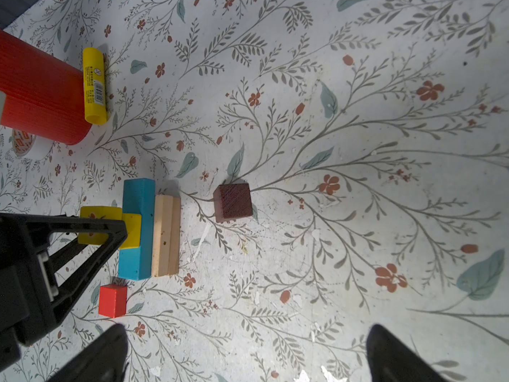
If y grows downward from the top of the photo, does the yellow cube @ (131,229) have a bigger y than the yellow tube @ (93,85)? Yes.
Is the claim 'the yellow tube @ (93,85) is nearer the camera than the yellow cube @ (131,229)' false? Yes.
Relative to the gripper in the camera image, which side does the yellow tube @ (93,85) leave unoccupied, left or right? Right.
